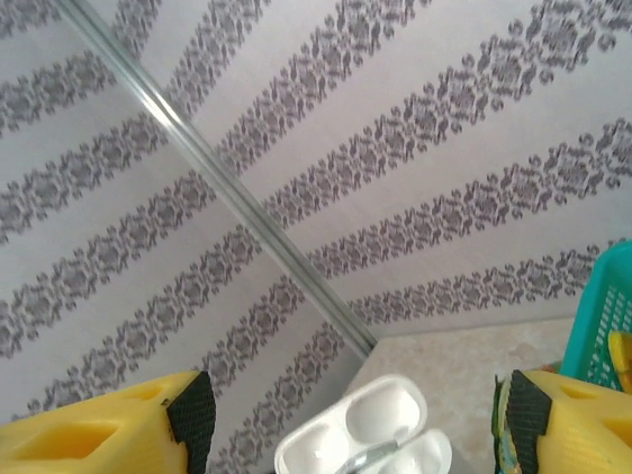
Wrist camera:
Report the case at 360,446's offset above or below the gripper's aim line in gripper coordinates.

down by 5.9 cm

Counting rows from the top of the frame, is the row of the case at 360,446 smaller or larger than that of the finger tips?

larger

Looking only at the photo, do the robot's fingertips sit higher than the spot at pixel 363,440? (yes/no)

yes

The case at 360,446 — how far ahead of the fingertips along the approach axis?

about 3.3 cm

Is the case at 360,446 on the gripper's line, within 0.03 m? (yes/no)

no

